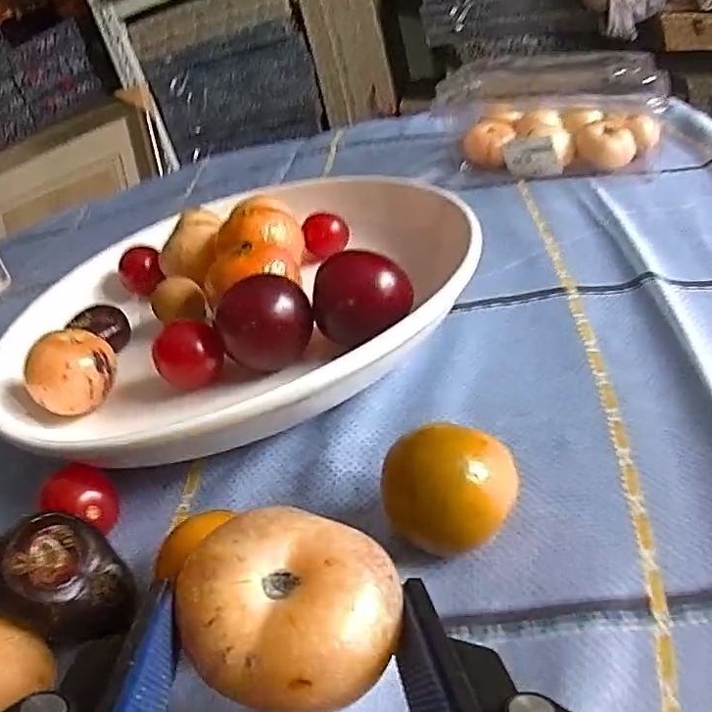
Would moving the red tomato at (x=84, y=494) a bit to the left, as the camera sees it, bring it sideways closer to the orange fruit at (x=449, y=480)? no
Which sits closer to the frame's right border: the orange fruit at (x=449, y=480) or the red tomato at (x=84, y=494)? the orange fruit
